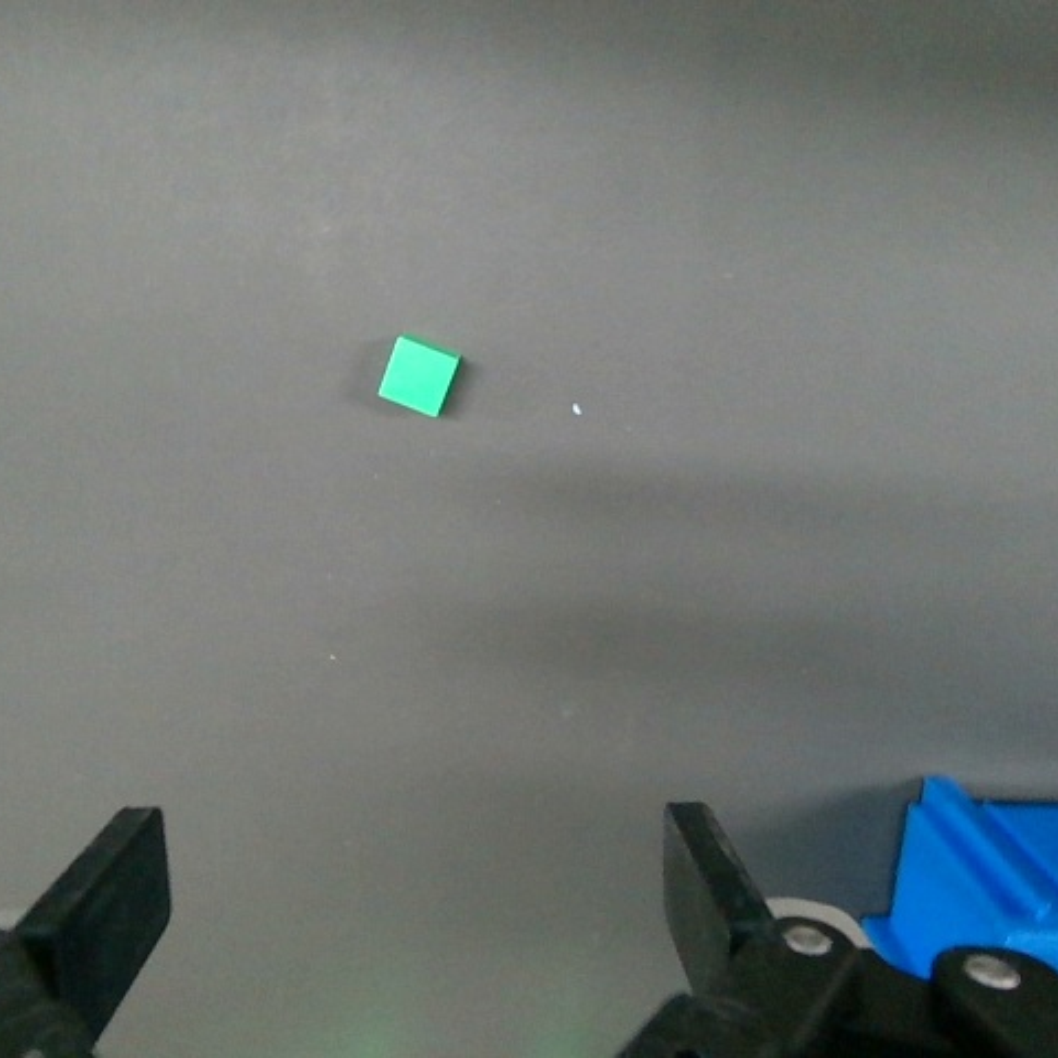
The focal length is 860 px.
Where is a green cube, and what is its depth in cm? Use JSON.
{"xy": [417, 375], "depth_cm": 48.4}
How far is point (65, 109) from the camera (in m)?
0.47
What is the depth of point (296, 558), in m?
0.55
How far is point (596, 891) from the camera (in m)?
0.61
